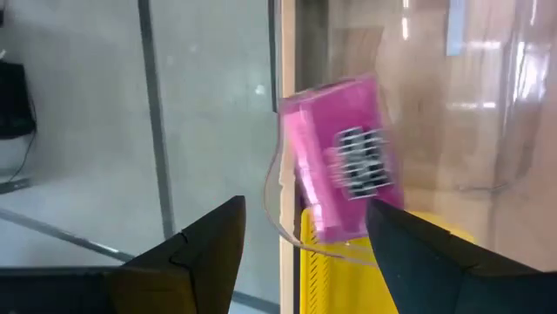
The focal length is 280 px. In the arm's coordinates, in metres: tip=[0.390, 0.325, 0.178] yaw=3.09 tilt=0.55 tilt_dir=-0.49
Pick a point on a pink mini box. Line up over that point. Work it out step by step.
Pink mini box: at (344, 170)
Where the gripper would land: (327, 196)
Error right in the picture ≈ 0.007 m
Error up in the picture ≈ 0.012 m
Picture right, in the arm's axes = (cos(yaw), sin(yaw)) = (cos(3.09), sin(3.09)) = (-0.999, 0.052)
Picture up, in the arm's axes = (-sin(yaw), cos(yaw)) = (-0.052, -0.999)
Move = error right × picture right + error up × picture up = 0.007 × (-0.999, 0.052) + 0.012 × (-0.052, -0.999) = (-0.008, -0.012) m
New position = tip + move = (0.390, 0.325) + (-0.008, -0.012) = (0.382, 0.313) m
Distance to move = √((-0.008)² + (-0.012)²) = 0.014 m
Already lined up (within 0.02 m)? 0.014 < 0.02, so yes
